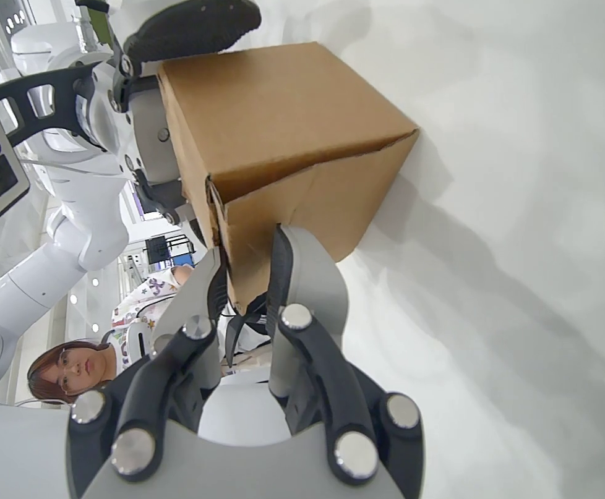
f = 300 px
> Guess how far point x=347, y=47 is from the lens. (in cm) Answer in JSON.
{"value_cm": 13.1}
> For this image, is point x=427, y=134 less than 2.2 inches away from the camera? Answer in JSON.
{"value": false}
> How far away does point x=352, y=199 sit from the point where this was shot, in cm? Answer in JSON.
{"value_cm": 12.9}
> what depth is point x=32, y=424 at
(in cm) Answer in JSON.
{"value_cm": 31.4}
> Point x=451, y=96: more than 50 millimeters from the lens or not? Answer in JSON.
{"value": true}
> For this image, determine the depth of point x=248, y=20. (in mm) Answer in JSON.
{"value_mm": 119}
